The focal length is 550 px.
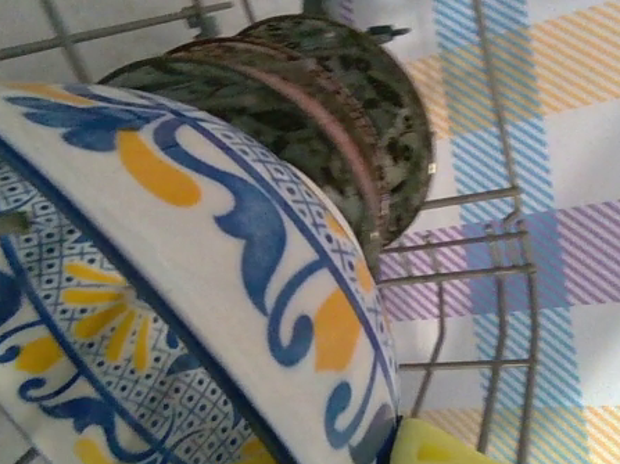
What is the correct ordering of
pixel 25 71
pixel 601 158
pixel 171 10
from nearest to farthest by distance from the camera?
1. pixel 25 71
2. pixel 171 10
3. pixel 601 158

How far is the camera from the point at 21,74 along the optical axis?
0.199m

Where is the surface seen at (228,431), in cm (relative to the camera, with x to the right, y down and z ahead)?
(-2.0, 5.0, 13.8)

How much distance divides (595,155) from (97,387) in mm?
454

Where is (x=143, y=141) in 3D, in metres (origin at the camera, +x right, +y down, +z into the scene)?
(-0.020, -0.011, 0.069)

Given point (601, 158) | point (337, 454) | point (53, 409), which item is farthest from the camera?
point (601, 158)

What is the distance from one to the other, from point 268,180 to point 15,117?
33 millimetres

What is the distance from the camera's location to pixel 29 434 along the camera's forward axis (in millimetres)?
139

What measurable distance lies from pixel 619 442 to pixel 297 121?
0.436 metres

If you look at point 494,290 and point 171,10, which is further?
point 494,290

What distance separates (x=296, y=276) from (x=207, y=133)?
25 millimetres

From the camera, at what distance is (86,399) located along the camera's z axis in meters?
0.142

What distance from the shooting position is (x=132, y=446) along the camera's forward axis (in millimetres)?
140

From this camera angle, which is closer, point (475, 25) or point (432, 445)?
point (432, 445)

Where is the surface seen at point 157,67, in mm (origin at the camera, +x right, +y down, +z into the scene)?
(-45, -49, 168)

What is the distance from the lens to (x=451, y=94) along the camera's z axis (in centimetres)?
53.3

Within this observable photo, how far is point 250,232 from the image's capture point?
0.229 feet

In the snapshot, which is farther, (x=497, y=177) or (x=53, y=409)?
(x=497, y=177)

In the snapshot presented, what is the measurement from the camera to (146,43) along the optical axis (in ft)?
0.834

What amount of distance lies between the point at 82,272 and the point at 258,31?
0.451 ft

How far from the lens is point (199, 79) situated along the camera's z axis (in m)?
0.161

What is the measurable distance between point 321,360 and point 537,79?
0.497 meters

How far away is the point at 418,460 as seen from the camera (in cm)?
7.5
